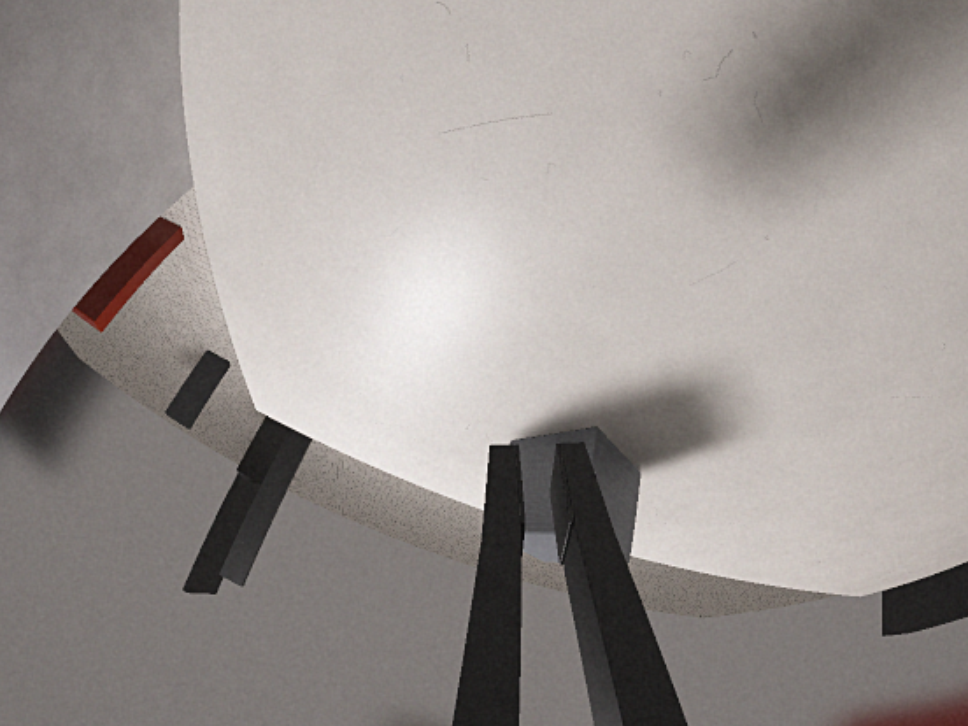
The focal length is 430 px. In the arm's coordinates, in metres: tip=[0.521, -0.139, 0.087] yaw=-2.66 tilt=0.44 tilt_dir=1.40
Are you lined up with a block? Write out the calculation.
Block: pixel (611, 479)
Where the gripper would land: (569, 314)
Gap right in the picture: about 0.038 m
Gap up in the picture: about -0.089 m
Picture right, in the arm's axes = (cos(yaw), sin(yaw)) = (cos(-2.66), sin(-2.66)) = (-0.886, -0.463)
Picture up, in the arm's axes = (-sin(yaw), cos(yaw)) = (0.463, -0.886)
Move = gap right * picture right + gap up * picture up = 0.038 * (-0.886, -0.463) + (-0.089) * (0.463, -0.886) = (-0.075, 0.061) m
Goal = tip + move = (0.521, -0.139) + (-0.075, 0.061) = (0.446, -0.078) m
Distance to move = sqrt((-0.075)^2 + 0.061^2) = 0.097 m
Lined up (within 0.02 m)? 0.097 >= 0.02, so no
